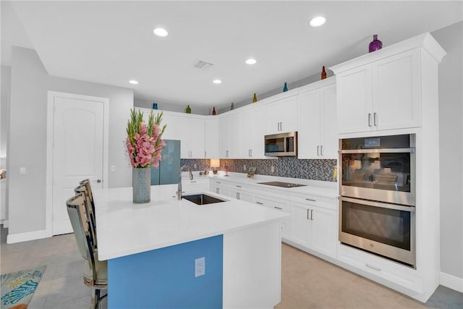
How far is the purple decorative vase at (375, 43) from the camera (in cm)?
241.8
